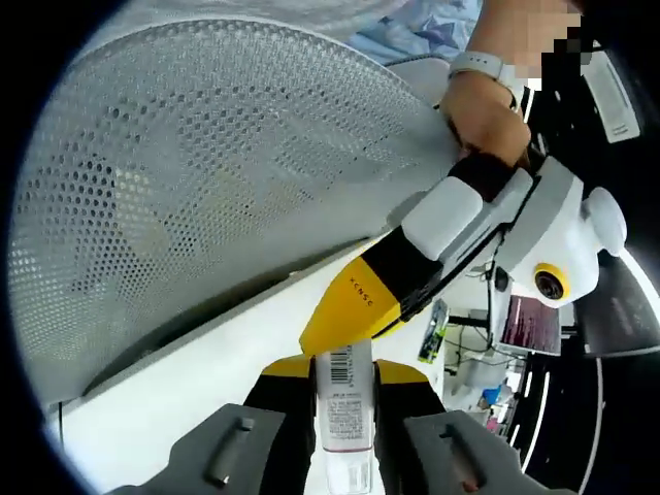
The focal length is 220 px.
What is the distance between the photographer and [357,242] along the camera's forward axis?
0.275 m

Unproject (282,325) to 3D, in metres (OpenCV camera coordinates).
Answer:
(-0.058, 0.064, 0.195)

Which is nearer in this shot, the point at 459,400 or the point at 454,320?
the point at 454,320

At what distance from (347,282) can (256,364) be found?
15.3cm

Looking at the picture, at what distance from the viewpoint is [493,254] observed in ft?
0.418

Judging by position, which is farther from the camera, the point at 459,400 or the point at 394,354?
the point at 459,400

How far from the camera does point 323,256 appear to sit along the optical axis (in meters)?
0.245

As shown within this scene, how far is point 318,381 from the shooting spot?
3.72 inches

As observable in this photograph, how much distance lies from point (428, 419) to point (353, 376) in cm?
4.8

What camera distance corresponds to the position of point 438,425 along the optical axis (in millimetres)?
46

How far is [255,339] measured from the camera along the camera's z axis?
17.5cm

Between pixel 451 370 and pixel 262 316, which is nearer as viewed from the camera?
pixel 262 316

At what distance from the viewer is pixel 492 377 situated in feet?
6.243

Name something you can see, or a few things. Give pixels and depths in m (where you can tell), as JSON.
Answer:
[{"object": "white container", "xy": [345, 418], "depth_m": 0.086}, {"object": "perforated basket", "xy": [197, 175]}]

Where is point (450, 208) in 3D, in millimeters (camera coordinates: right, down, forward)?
(38, -17, 69)

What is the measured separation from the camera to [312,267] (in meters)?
0.229

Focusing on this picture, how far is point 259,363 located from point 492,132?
9.43 inches

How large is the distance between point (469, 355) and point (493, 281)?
7.301 ft
